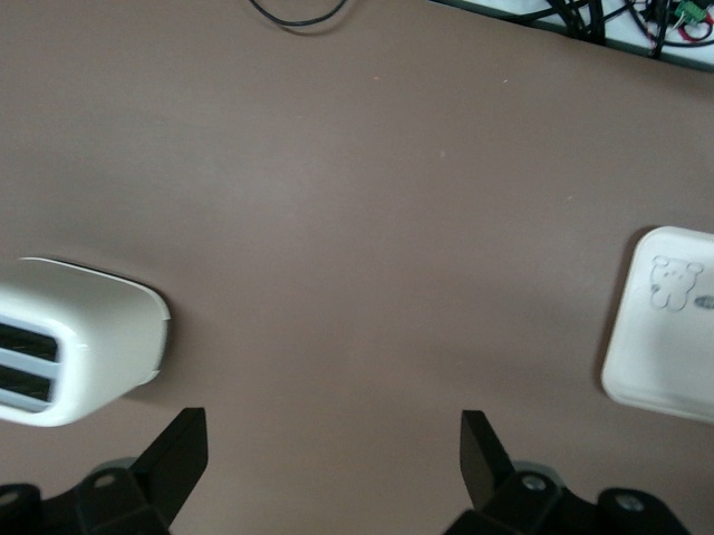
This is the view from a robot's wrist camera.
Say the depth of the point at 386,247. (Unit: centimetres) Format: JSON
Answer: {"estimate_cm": 54.5}
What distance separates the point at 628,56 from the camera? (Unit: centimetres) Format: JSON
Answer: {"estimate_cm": 50.9}
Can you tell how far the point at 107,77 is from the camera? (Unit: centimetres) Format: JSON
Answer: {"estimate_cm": 54.6}
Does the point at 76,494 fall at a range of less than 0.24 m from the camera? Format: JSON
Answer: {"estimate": true}
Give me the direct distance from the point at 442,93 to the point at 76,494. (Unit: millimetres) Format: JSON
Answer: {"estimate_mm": 529}
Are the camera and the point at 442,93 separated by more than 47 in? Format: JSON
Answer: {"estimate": false}
